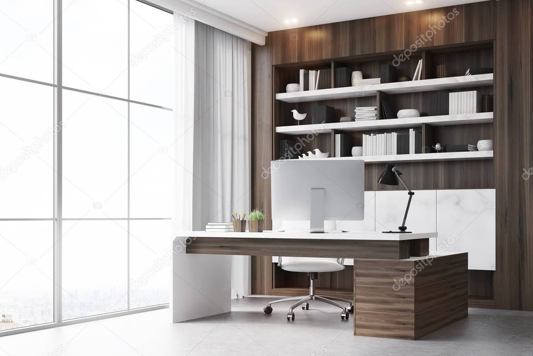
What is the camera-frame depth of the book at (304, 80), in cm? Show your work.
Edge pixels: (304, 69), (304, 90)
Physical span across the view ≈ 25.0 cm
Span in the image = 90 - 69 = 21 px
Focal length ≈ 590 px
Depth = focal length * physical span / span in the image = 590 * 25.0 / 21 = 702.4 cm
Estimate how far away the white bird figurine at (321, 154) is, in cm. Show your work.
Edge pixels: (313, 150), (328, 156)
Physical span across the view ≈ 18.3 cm
Span in the image = sqrt((328 - 313)^2 + (156 - 150)^2) = 16 px
Depth = focal length * physical span / span in the image = 590 * 18.3 / 16 = 674.8 cm
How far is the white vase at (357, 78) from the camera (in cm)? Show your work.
Edge pixels: (357, 70), (357, 85)
Physical span across the view ≈ 16.5 cm
Span in the image = 85 - 70 = 15 px
Depth = focal length * physical span / span in the image = 590 * 16.5 / 15 = 649.0 cm
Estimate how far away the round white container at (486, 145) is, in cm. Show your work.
Edge pixels: (476, 145), (493, 145)
Physical span across the view ≈ 16.3 cm
Span in the image = 493 - 476 = 17 px
Depth = focal length * physical span / span in the image = 590 * 16.3 / 17 = 565.7 cm
